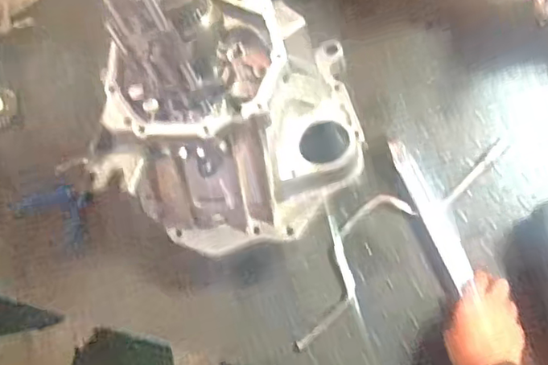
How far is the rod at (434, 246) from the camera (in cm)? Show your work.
Edge pixels: (503, 140), (297, 351)
Physical span ≈ 40.6 cm
Apparent span = √((503 − 297)² + (351 − 140)²) = 295 px
Focal length ≈ 590 px
Distance = focal length × physical span / apparent span = 590 × 40.6 / 295 = 81.2 cm
